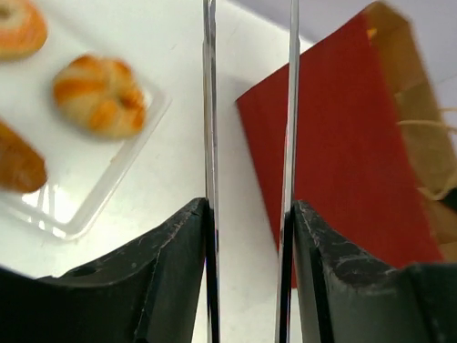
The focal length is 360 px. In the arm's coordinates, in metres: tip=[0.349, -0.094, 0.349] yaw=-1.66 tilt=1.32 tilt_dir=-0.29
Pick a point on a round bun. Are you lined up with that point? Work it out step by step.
Round bun: pixel (99, 95)
Going straight down, the gripper lands at: (68, 264)
Error right in the picture ≈ -0.015 m, after correcting for the viewing angle (in raw pixels, the point is right of the landing spot)
Error up in the picture ≈ 0.180 m
Picture right, in the arm's axes = (cos(yaw), sin(yaw)) = (cos(-1.66), sin(-1.66)) = (-0.089, -0.996)
Picture up, in the arm's axes = (-sin(yaw), cos(yaw)) = (0.996, -0.089)
Move = error right × picture right + error up × picture up = -0.015 × (-0.089, -0.996) + 0.180 × (0.996, -0.089) = (0.181, -0.001) m
Goal = tip + move = (0.349, -0.094) + (0.181, -0.001) = (0.530, -0.095) m
Length of the move = √(0.181² + (-0.001)²) = 0.181 m
Lined up (within 0.02 m)? 0.181 ≥ 0.02, so no
